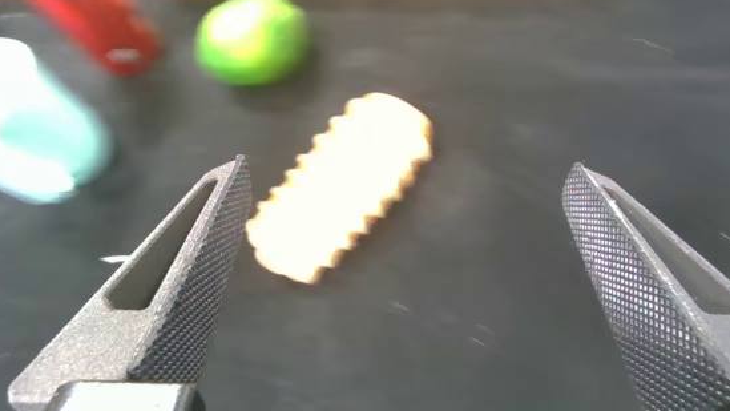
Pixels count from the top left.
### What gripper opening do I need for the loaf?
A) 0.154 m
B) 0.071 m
B)

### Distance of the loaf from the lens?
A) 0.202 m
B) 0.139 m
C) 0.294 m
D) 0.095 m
C)

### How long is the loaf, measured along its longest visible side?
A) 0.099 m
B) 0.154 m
B)

